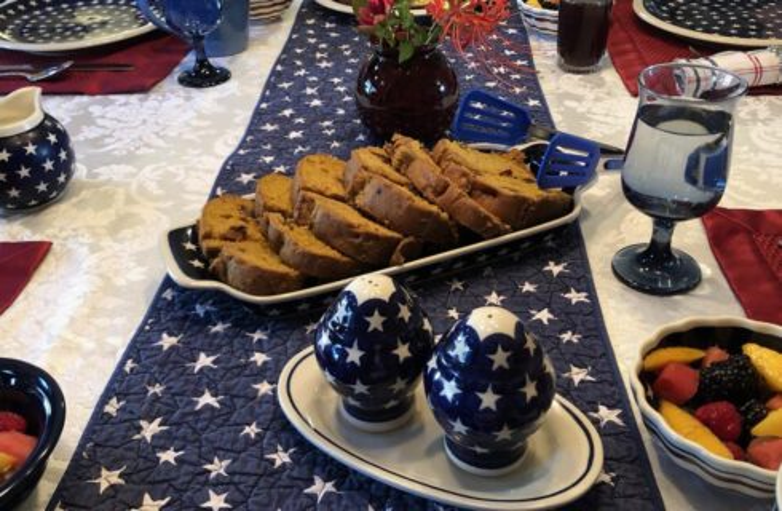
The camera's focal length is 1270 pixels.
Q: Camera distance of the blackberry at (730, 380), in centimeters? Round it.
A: Roughly 75 centimetres.
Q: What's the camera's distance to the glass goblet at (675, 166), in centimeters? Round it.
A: Roughly 87 centimetres.
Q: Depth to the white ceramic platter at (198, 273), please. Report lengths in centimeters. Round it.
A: Roughly 90 centimetres.
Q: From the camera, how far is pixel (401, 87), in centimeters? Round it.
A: Roughly 106 centimetres.
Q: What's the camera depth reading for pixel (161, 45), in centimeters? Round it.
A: Roughly 134 centimetres.
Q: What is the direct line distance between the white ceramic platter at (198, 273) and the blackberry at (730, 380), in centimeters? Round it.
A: Roughly 37 centimetres.
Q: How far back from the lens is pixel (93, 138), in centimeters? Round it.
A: Roughly 115 centimetres.
